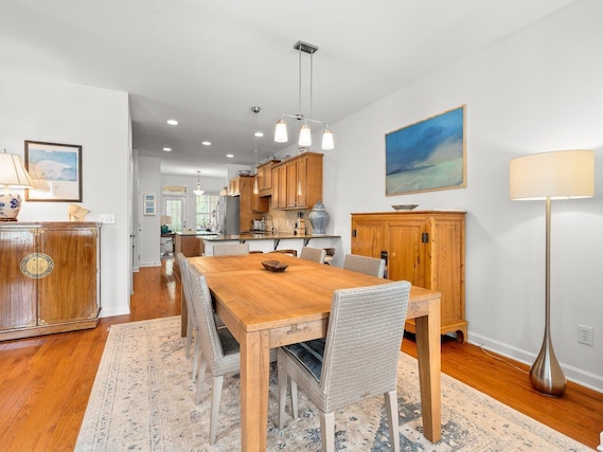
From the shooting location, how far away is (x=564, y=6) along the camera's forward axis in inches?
85.8

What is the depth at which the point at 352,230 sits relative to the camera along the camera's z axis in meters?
3.57

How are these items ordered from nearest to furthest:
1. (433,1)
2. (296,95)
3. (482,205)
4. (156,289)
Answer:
(433,1) < (482,205) < (296,95) < (156,289)

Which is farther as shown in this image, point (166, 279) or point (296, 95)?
point (166, 279)

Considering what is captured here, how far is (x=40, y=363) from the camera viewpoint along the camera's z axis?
7.27ft

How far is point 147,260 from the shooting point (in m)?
6.98

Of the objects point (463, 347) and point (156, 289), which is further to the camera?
point (156, 289)

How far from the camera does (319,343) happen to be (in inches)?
63.2

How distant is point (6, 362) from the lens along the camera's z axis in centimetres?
222

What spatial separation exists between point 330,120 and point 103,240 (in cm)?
358

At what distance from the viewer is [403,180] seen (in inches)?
135

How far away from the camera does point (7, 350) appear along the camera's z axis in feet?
7.96

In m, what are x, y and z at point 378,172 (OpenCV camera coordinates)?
(1.00, -0.70, 3.82)

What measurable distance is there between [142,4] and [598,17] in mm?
3119

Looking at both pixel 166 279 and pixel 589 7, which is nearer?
pixel 589 7

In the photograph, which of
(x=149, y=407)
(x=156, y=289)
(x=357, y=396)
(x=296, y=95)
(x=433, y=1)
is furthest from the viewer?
(x=156, y=289)

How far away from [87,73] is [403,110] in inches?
138

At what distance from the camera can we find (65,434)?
4.83 feet

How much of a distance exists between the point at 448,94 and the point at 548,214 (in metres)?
1.58

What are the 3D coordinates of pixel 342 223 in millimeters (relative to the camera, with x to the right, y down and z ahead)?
(624, -33, 4504)

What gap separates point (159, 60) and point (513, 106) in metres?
3.19

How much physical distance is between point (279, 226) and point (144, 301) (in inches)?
132

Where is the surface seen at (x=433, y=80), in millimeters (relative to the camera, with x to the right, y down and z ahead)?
(1382, -1527, 3116)
